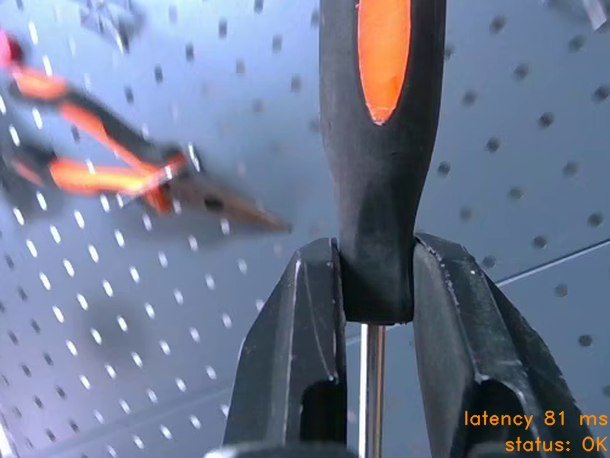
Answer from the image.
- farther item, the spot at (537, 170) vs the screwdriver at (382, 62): The spot at (537, 170)
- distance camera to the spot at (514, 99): 20.9 cm
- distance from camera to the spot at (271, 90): 25.1 cm
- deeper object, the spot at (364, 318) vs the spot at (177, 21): The spot at (177, 21)
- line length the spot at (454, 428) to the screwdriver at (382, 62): 6.0 cm
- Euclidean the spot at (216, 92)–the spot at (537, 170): 17.1 cm
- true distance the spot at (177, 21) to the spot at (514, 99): 18.6 cm
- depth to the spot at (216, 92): 26.4 cm
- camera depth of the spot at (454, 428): 6.7 cm
